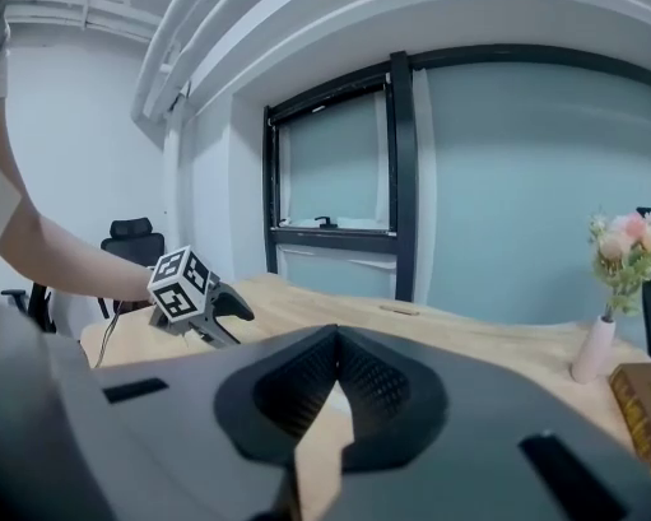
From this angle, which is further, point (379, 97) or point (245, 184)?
point (245, 184)

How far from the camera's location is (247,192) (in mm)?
1126

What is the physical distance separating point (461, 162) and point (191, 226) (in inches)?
76.90

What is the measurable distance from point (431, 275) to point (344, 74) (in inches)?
44.76

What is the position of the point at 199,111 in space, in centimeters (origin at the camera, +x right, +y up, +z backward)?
(-110.3, 119.3, -119.2)

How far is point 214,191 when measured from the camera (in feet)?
3.709

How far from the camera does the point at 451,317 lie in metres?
0.461

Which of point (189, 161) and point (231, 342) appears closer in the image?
point (231, 342)

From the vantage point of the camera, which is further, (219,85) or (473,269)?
(219,85)

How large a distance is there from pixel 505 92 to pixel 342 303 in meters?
1.097

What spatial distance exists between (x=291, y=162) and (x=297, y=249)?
570 millimetres

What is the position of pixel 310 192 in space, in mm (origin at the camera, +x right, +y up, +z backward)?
(-98, 405, -1115)

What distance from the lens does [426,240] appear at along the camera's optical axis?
781mm

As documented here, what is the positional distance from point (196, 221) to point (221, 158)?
2.042 ft

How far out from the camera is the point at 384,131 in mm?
770

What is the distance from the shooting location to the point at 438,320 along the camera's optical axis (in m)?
0.462

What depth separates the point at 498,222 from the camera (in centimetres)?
59.3

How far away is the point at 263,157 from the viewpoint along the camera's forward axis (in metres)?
1.154

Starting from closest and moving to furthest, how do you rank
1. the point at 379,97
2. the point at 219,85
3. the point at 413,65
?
the point at 413,65 → the point at 379,97 → the point at 219,85

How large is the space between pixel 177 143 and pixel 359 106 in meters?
1.375

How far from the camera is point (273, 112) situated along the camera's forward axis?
106.4cm

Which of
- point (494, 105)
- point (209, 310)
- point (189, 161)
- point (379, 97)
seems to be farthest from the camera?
point (189, 161)

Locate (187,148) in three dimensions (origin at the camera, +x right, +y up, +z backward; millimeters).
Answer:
(-1248, 937, -1355)
